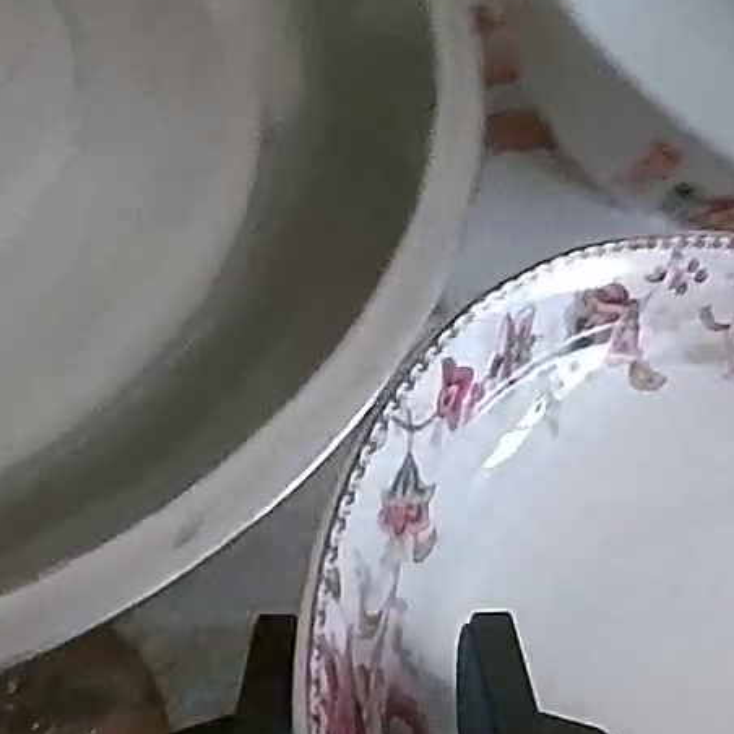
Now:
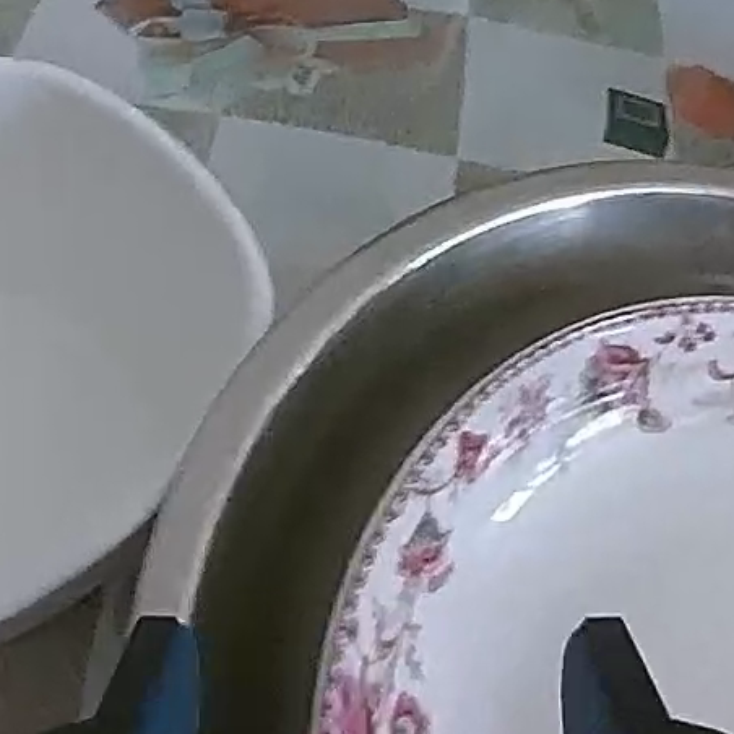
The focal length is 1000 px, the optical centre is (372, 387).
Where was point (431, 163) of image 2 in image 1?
out of view
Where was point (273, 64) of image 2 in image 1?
out of view
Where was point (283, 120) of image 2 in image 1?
out of view
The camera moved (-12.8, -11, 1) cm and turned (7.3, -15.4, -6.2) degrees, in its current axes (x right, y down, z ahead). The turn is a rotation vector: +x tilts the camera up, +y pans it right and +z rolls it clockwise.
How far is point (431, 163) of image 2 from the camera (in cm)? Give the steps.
Match in image 1: out of view, so can't triangulate
Depth: about 27.1 cm
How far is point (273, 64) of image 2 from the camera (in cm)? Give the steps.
Match in image 1: out of view, so can't triangulate
Depth: about 28.2 cm
